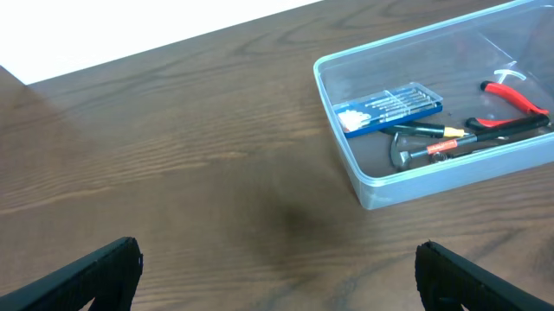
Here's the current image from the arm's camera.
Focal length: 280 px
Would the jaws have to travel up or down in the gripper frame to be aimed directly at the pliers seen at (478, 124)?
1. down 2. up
1
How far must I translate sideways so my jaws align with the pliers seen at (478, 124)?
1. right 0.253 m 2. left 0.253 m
1
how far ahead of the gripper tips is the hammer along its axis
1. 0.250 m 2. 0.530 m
1
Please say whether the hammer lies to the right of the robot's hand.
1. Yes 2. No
1
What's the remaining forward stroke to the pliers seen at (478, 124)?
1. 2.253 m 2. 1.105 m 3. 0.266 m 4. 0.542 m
3
